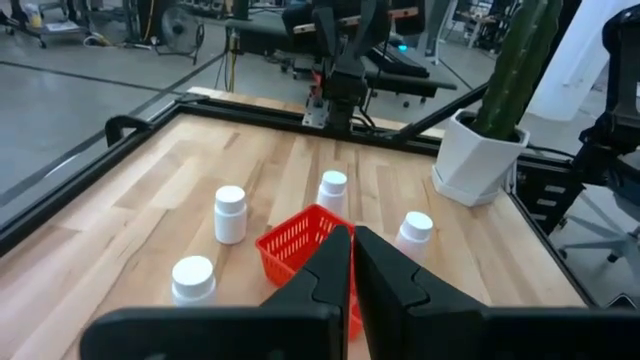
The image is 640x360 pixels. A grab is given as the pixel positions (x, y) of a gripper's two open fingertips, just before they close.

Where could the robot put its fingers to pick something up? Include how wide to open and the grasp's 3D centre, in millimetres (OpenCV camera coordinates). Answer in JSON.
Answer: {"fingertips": [[160, 299], [226, 286]], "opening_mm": 61, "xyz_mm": [-125, 107, 316]}

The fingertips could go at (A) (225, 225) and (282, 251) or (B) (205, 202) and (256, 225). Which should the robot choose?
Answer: B

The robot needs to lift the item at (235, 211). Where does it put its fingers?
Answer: [[207, 214], [254, 212]]

